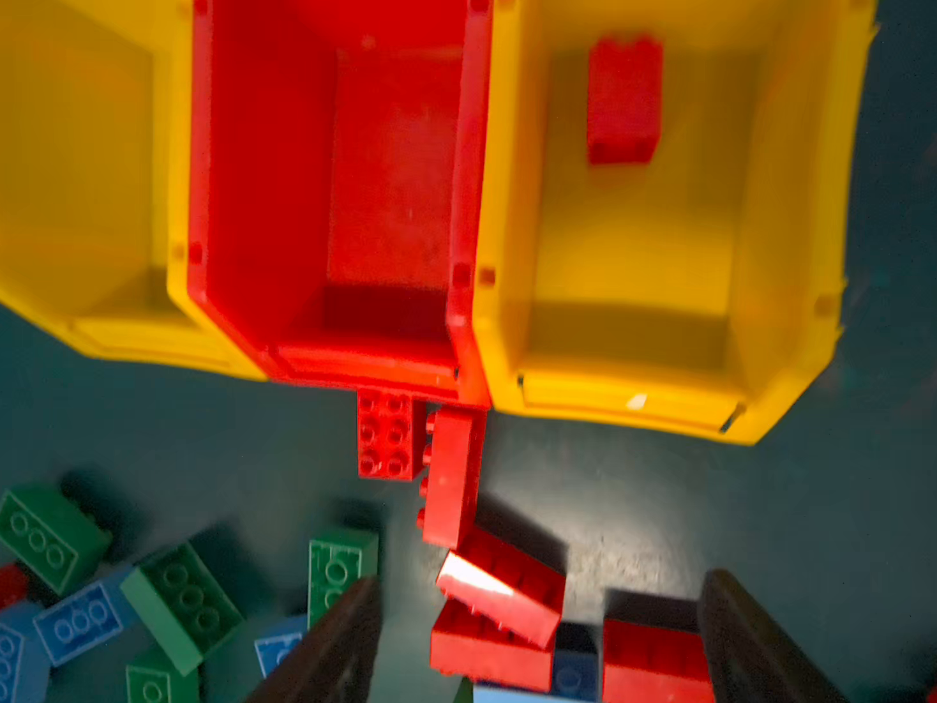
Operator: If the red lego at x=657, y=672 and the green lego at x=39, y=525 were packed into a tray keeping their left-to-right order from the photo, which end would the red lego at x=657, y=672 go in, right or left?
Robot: right
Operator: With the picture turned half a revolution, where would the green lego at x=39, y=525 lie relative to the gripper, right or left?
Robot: right
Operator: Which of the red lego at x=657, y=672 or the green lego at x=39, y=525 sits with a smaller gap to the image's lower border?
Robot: the red lego
